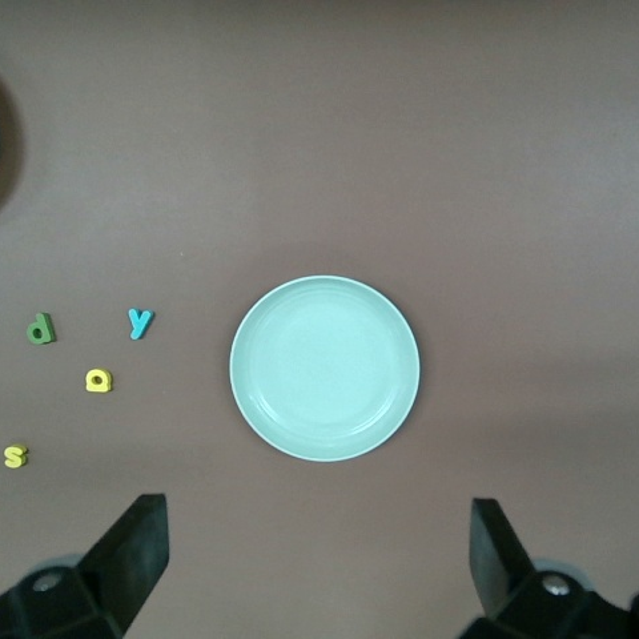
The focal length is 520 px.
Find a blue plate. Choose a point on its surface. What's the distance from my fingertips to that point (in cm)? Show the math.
Where the fingertips would meet: at (323, 509), depth ≈ 16.4 cm
Blue plate: at (322, 356), depth ≈ 55.7 cm
Forward = object depth - fingertip depth = 55.7 - 16.4 = 39.3 cm
Right of the fingertips ≈ -2.7 cm
Down from the fingertips ≈ -2.3 cm
Straight-line distance = √(forward² + right² + down²) = √(39.3² + (-2.7)² + (-2.3)²) = 39.5 cm
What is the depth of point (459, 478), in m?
0.578
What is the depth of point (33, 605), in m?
0.098
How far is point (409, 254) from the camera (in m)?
0.548
